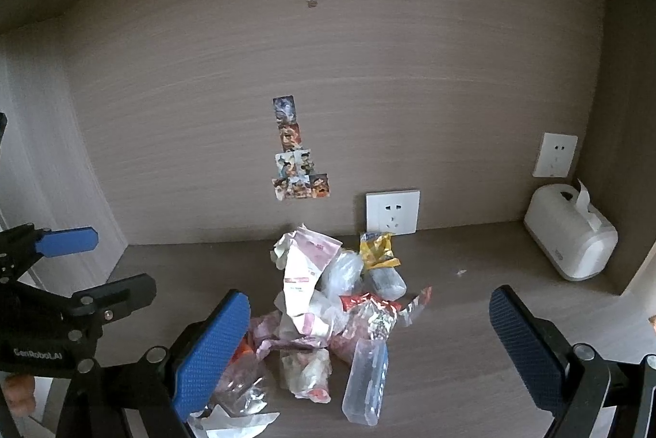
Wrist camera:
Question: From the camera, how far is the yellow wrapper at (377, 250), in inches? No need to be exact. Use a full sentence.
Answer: The z-distance from the camera to the yellow wrapper at (377, 250) is 18 inches.

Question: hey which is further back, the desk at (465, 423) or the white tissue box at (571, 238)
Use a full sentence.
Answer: In this photo, of the desk at (465, 423) and the white tissue box at (571, 238), the more distant one is the white tissue box.

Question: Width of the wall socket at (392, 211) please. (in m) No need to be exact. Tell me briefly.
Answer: The wall socket at (392, 211) measures 0.09 metres across.

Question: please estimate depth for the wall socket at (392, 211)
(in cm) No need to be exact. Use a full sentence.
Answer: The camera sees the wall socket at (392, 211) at a depth of 47 centimetres.

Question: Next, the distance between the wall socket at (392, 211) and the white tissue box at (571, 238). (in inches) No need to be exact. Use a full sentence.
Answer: Taking depth into account, the wall socket at (392, 211) and the white tissue box at (571, 238) are 12 inches apart.

